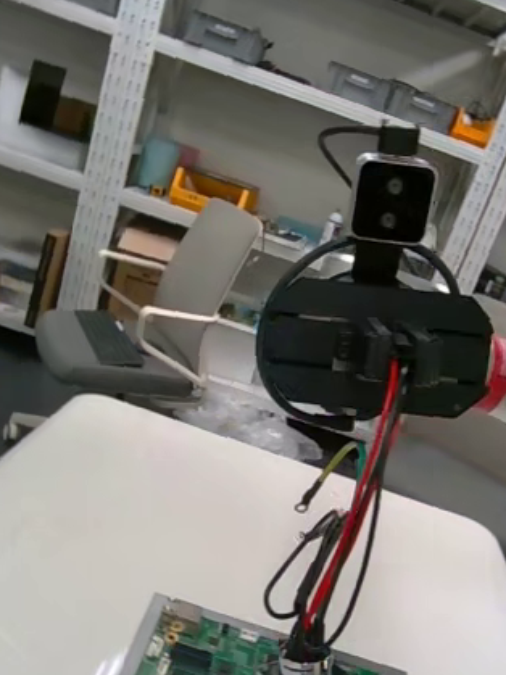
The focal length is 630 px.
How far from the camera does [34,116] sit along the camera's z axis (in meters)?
2.64

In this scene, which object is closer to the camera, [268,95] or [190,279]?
[190,279]

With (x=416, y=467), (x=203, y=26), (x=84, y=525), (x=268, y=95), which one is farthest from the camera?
(x=268, y=95)

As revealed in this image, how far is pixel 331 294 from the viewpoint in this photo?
33.8 cm

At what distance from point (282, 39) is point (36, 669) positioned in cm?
266.1

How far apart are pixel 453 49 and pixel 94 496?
2.50 m

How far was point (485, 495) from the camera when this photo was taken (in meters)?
1.78

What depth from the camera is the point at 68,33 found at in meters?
2.69

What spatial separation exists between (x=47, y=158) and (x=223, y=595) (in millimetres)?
2331

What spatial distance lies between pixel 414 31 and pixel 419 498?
1905 millimetres

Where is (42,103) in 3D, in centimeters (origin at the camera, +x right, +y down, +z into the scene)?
(-82.4, -91.4, 265.6)

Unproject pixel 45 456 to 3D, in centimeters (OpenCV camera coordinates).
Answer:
(-27.7, 16.1, 85.6)

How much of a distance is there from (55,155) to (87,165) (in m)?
0.18

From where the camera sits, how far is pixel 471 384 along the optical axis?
32.9 cm

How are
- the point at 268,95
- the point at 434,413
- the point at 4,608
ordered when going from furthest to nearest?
the point at 268,95 > the point at 4,608 > the point at 434,413

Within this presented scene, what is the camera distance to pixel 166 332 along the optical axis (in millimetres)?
1992

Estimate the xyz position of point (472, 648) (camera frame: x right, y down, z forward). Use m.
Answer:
(0.266, 0.377, 0.714)

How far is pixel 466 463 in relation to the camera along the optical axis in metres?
1.86

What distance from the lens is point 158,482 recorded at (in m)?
0.87

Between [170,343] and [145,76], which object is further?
[145,76]

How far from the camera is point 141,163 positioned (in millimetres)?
2710

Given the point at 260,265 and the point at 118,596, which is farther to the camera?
the point at 260,265

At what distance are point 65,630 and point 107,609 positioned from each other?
4.9 centimetres
